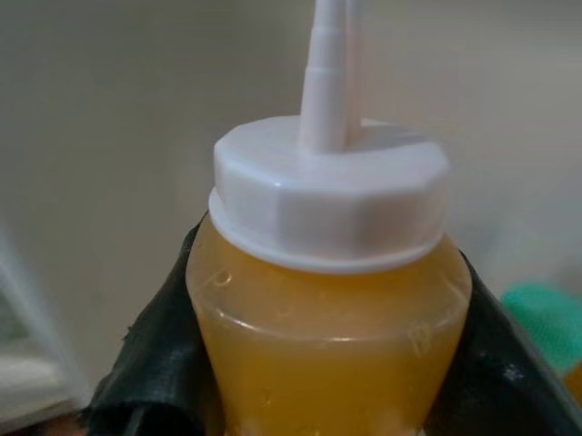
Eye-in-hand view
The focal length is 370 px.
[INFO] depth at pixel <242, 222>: 5.7 centimeters.
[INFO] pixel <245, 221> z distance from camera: 5.7 centimeters.
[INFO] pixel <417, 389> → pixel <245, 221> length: 3.8 centimeters.
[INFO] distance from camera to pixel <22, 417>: 33.1 centimeters.
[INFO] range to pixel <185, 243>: 6.6 centimeters.
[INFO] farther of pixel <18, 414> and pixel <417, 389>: Pixel <18, 414>.
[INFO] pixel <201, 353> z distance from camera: 5.6 centimeters.
